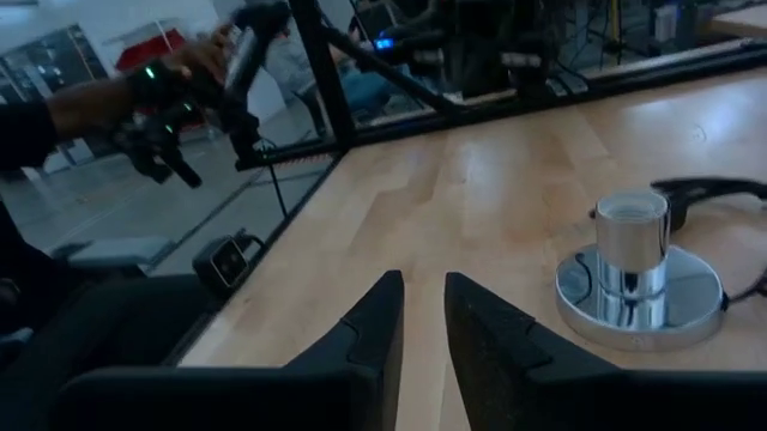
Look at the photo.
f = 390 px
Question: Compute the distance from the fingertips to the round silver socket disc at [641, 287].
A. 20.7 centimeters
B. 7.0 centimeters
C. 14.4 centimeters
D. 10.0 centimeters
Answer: A

